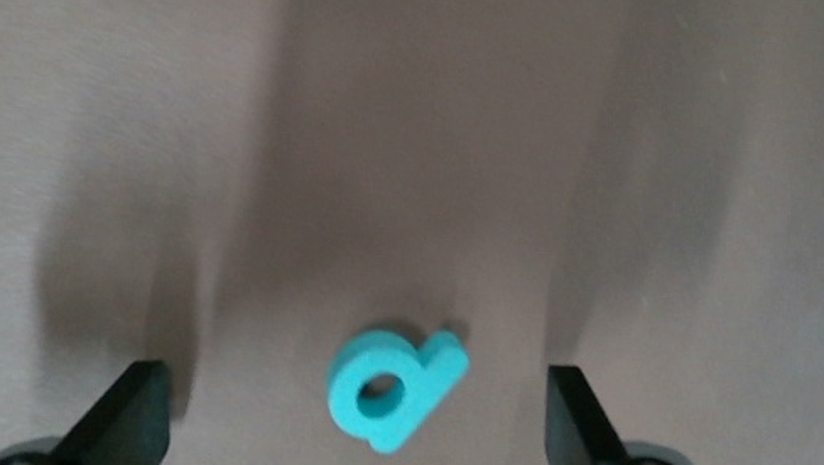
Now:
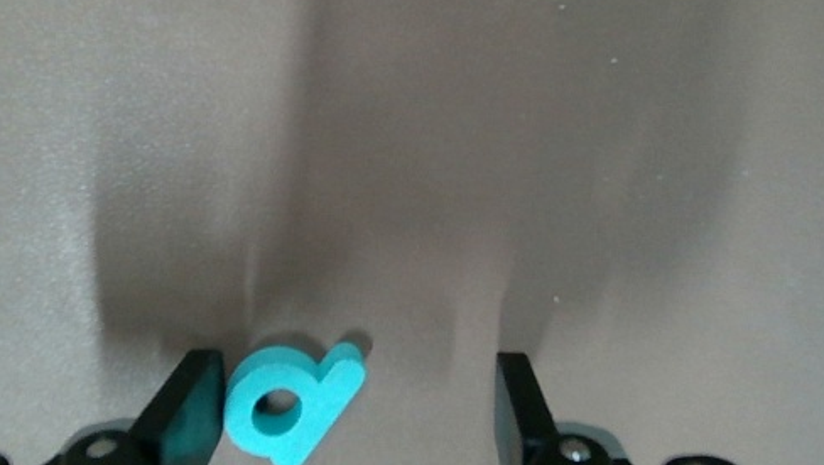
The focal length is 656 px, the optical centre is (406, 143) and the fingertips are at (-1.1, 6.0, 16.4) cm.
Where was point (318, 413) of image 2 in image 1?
[419, 397]
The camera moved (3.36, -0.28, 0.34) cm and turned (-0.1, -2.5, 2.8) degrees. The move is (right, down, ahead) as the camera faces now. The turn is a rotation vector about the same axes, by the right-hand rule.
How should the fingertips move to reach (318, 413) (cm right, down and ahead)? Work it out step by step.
Same point in image 1: (419, 397)
Lens distortion: small
Corrected for the turn = (419, 397) rotated by (0.1, 2.5, -2.8) degrees = (460, 395)
Disparity in x = 460 − 318 = 142 px
Pixels from centre = 460 − 406 = 54 px
Depth = (focal length × move right − pixels from centre × move ahead) / disparity = (656 × 3.36 − 54 × 0.34) / 142 = (2204.16 − 18.36) / 142 = 2185.8 / 142 = 15.4 cm
Right of the camera = (x − centre x) × depth / focal length = (318 − 406) × 15.4 / 656 = -2.1 cm
Down from the camera = (y − centre y) × depth / focal length = (413 − 143) × 15.4 / 656 = 6.3 cm
Offset = (right, down, depth) − fingertips = (-2.1, 6.3, 15.4) − (-1.1, 6.0, 16.4) = (-1.0, 0.3, -1.0) cm
Between the fingers? yes
